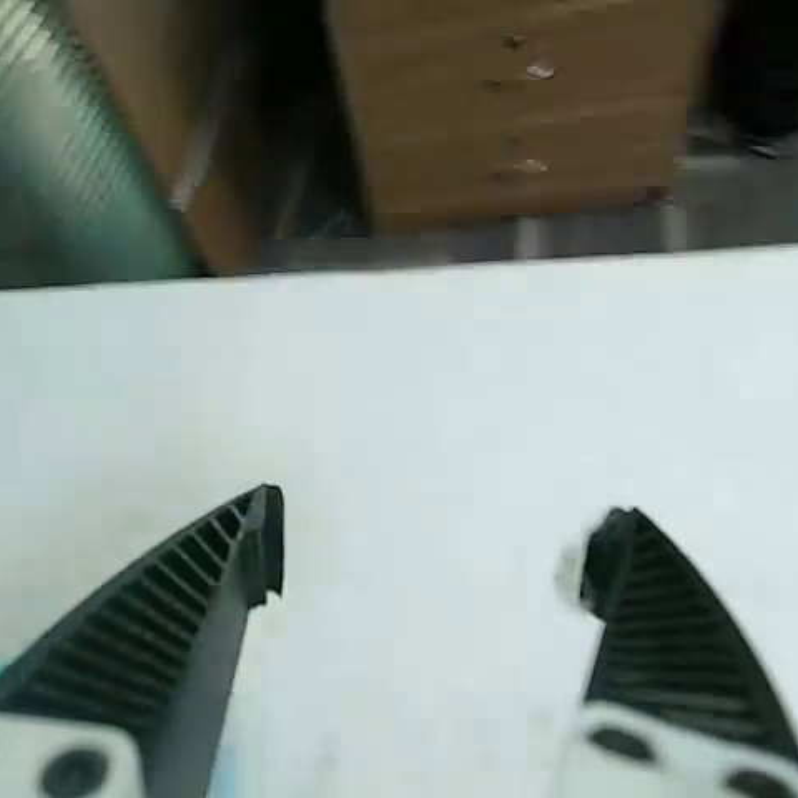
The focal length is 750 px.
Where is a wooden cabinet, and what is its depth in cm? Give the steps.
Position in the image: (514, 102)
Edges: (348, 114), (685, 114)
Span in pixels = 685 − 348 = 337 px
Real span ≈ 58.7 cm
Distance = focal length × real span ÷ span in pixels = 750 × 58.7 ÷ 337 = 130.6 cm
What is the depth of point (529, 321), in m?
0.430
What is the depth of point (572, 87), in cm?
128.0
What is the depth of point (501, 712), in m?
0.328
